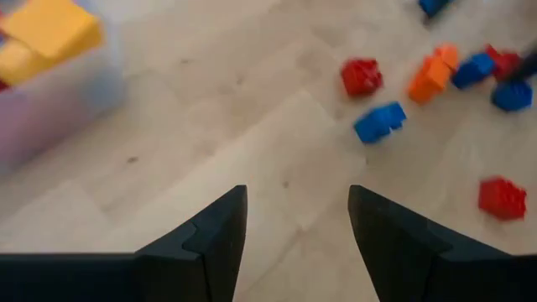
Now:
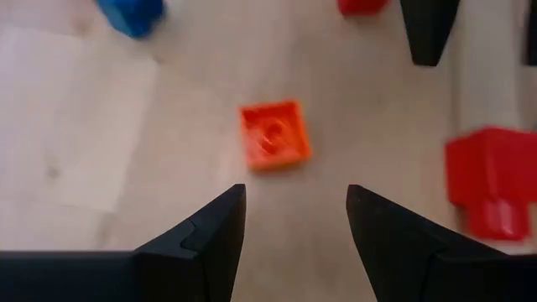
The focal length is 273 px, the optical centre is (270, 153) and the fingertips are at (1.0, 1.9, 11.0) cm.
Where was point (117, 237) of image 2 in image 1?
[296, 250]
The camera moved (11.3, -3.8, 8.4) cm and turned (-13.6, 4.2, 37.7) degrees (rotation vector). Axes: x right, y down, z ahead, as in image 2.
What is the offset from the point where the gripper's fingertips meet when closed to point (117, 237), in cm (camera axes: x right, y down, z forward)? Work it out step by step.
Same point in image 1: (296, 250)
Lens distortion: small
With the camera's turn undone = (296, 250) rotated by (13.6, -4.2, -37.7) degrees = (307, 158)
Disparity in x = 307 - 117 = 190 px
Pixels from centre = 307 - 270 = 37 px
Depth = (focal length × move right - pixels from centre × move ahead) / disparity = (273 × 11.3 - 37 × 8.4) / 190 = (3084.9 - 310.8) / 190 = 2774.1 / 190 = 14.6 cm
Right of the camera ≈ -8.3 cm
Down from the camera ≈ 4.6 cm
From the fingertips = (right, down, depth) - fingertips = (-8.3, 4.6, 14.6) - (1.0, 1.9, 11.0) = (-9.3, 2.7, 3.6) cm
Would closing now pinch that exact spot? no
